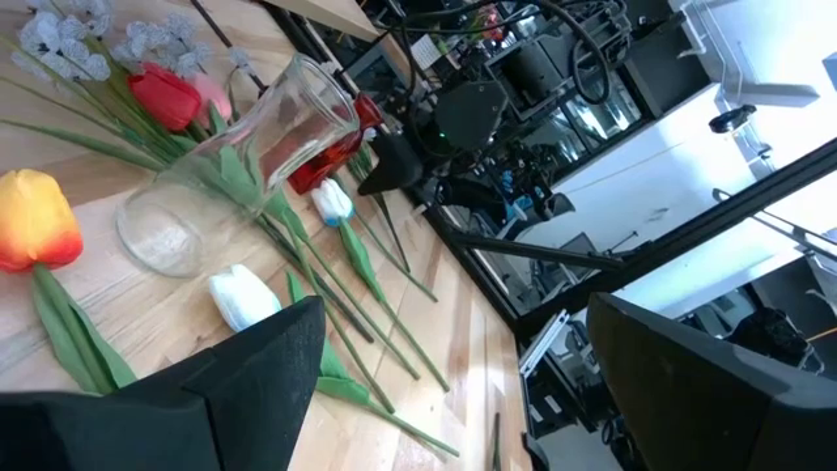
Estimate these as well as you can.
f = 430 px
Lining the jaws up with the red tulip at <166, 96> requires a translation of 7 inches left and 2 inches up.
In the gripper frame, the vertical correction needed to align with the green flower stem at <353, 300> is 5 inches down.
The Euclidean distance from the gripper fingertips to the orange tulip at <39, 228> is 7 inches.
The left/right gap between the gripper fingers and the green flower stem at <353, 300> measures 3 inches left.
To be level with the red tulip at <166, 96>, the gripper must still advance 8 inches.
